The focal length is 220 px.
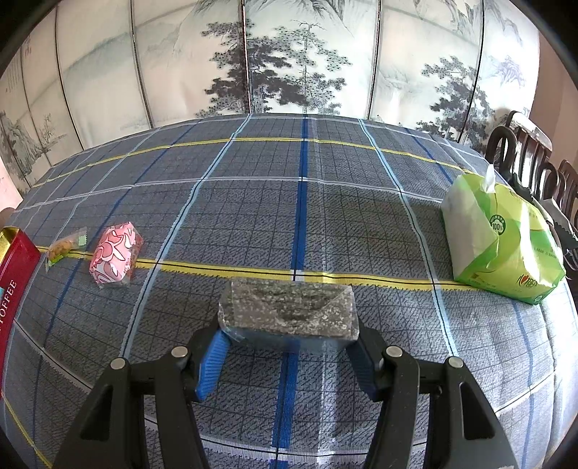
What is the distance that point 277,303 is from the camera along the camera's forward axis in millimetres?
93

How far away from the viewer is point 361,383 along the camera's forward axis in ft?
0.24

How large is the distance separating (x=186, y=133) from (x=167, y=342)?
0.35 meters

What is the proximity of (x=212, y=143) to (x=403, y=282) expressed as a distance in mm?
292

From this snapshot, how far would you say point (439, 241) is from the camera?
0.16 m

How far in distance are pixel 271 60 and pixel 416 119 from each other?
0.65m

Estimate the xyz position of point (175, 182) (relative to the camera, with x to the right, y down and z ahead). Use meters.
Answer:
(-0.121, -0.074, 0.217)

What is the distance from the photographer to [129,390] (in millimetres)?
49

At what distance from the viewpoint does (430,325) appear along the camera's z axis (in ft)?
0.38

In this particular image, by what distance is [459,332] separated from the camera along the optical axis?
0.355 feet

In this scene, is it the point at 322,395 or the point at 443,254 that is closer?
the point at 322,395

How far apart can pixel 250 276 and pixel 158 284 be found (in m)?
0.07

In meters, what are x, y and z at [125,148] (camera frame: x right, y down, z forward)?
(-0.313, -0.198, 0.320)

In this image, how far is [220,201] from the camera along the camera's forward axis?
19.2 centimetres

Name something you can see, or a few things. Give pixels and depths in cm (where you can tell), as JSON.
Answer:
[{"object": "orange snack bag", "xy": [65, 247]}, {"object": "pink packet", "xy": [113, 256], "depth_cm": 12.4}, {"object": "plaid tablecloth", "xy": [303, 201], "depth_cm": 18.9}, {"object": "tin", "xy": [16, 267]}, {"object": "painted folding screen", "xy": [289, 61], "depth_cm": 58.2}, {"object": "green tissue pack", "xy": [502, 245]}]

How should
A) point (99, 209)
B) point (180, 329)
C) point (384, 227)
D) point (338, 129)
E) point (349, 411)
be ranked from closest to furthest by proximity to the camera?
point (349, 411)
point (180, 329)
point (384, 227)
point (99, 209)
point (338, 129)

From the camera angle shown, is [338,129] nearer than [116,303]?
No

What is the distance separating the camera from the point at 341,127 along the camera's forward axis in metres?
0.32
